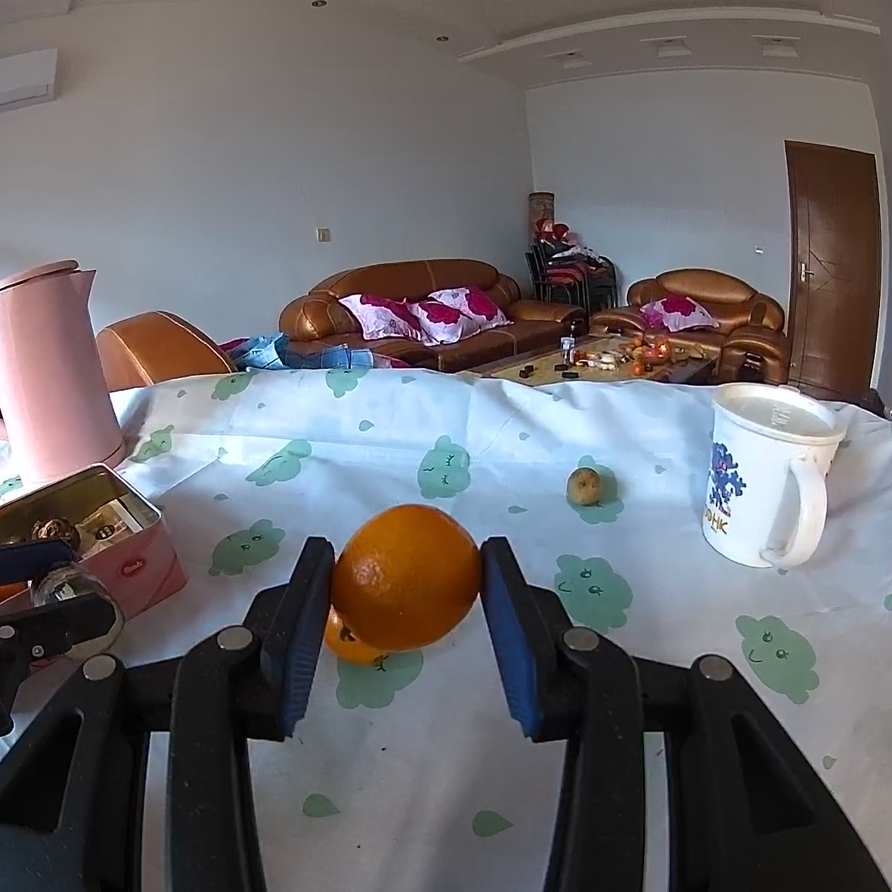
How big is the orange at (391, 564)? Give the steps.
Physical size ~ 3.5 cm
Opposite edges: (357, 530), (454, 627)
Size in the image = sqrt((454 - 357)**2 + (627 - 530)**2) = 137 px
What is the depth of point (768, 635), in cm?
17.1
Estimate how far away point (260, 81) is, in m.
2.25
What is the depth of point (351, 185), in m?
2.91
